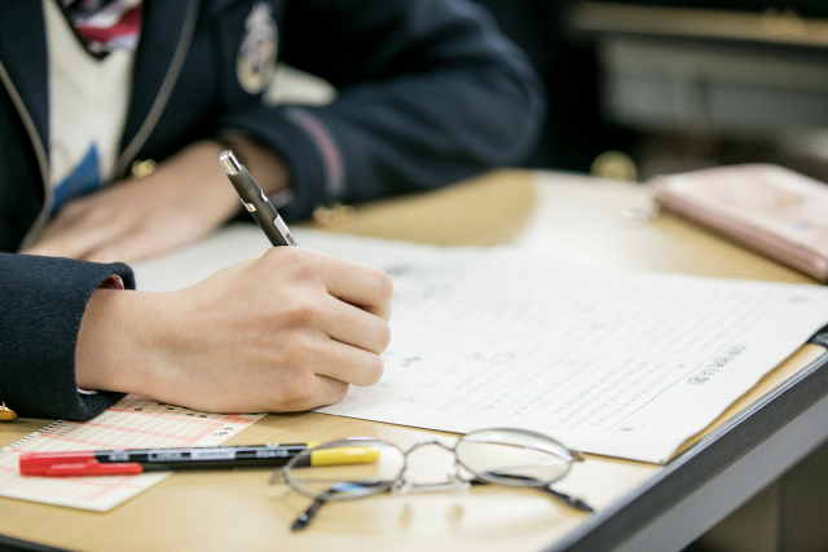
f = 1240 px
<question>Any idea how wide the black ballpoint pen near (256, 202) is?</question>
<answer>1.1 cm</answer>
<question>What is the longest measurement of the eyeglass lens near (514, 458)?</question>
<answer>4.9 cm</answer>
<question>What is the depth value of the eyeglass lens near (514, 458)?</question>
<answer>51.3 cm</answer>
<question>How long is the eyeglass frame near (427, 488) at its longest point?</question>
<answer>12.9 cm</answer>
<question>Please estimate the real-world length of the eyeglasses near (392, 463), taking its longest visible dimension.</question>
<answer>12.8 cm</answer>
